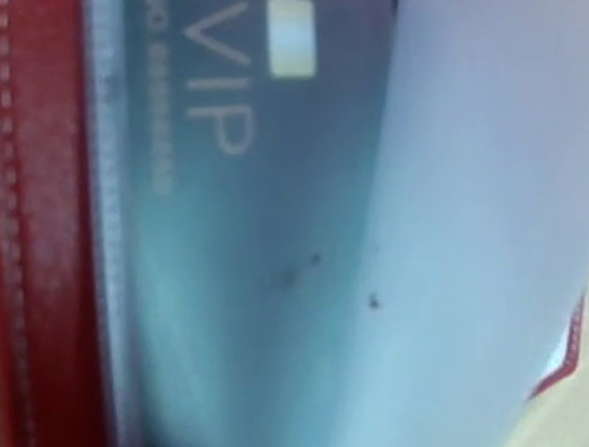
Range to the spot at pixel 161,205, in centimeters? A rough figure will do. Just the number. 9
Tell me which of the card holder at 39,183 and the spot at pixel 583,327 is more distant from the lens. spot at pixel 583,327
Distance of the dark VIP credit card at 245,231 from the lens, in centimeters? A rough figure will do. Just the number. 10
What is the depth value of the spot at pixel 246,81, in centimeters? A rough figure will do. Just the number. 9
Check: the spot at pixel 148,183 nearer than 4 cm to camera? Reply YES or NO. NO
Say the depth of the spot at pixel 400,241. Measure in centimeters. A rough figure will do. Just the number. 12
